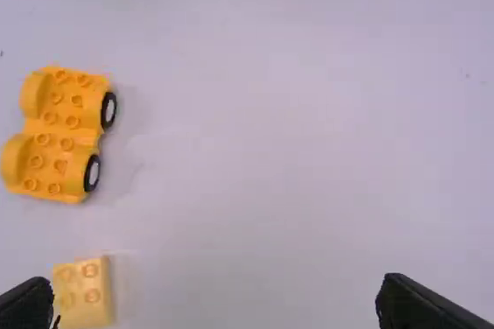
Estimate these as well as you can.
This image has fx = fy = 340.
how far sideways is the yellow plastic block at x=80, y=283 from the tool tip
1: 8.9 cm right
2: 8.9 cm left

2

Given the gripper's current pointing direction, how far ahead of the fingertips is the yellow plastic block at x=80, y=283?
1: 19.2 cm
2: 9.7 cm
3: 75.2 cm
4: 38.0 cm

2

